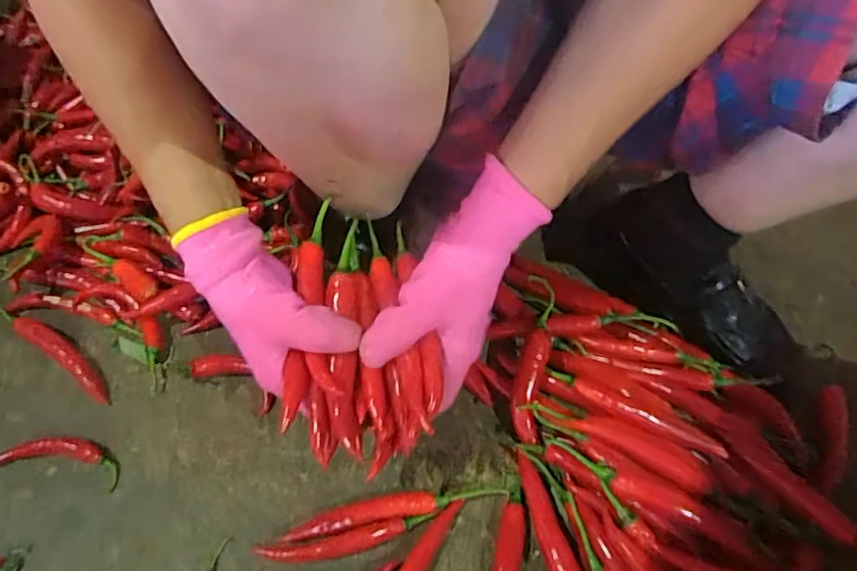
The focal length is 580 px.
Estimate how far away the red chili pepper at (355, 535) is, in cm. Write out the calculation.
Endpoints: (256, 553), (434, 514)
Physical size ≈ 14.5 cm
Apparent size = √((434 − 256)² + (553 − 514)²) = 182 px
Distance = focal length × physical size / apparent size = 580 × 14.5 / 182 = 46.2 cm
